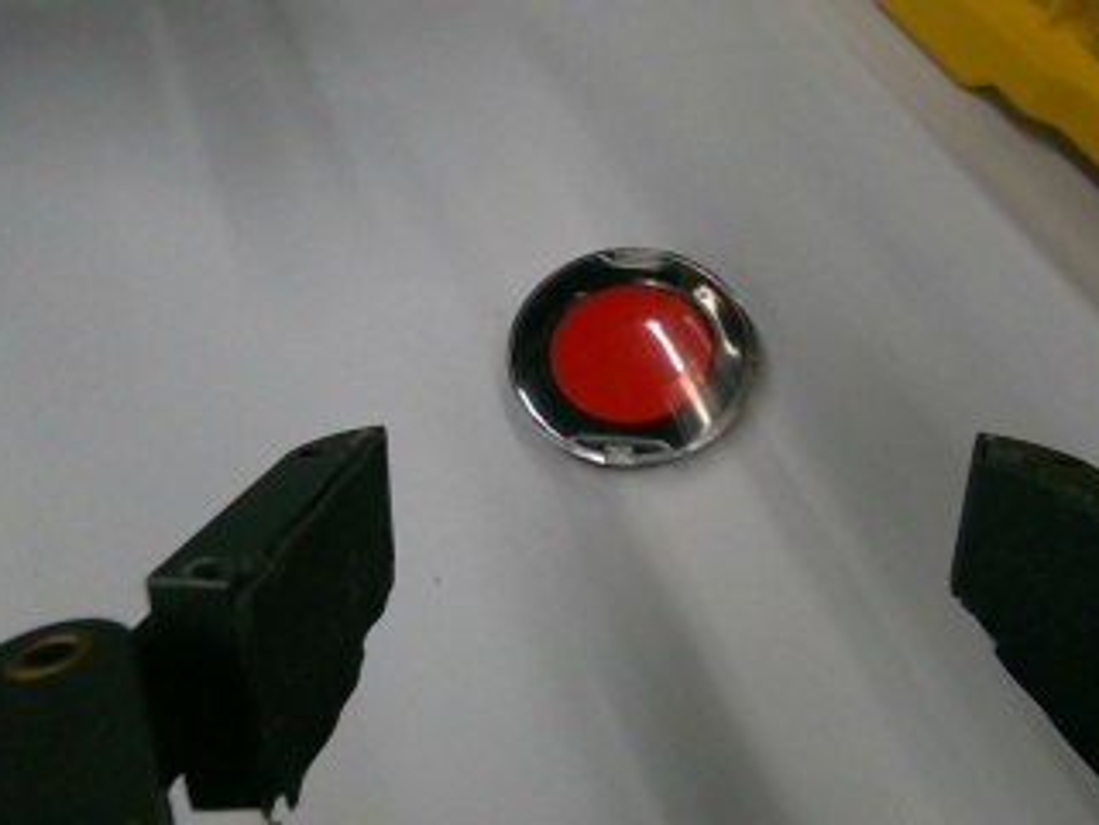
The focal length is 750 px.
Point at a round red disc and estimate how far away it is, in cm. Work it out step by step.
Pixel: (633, 335)
Opposite edges: (551, 354), (712, 354)
Size in the image = 712 - 551 = 161 px
True size ≈ 4.1 cm
Depth = focal length * true size / size in the image = 750 * 4.1 / 161 = 19.1 cm
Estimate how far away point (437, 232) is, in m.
0.224
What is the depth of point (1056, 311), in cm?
19.6
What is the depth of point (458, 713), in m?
0.164
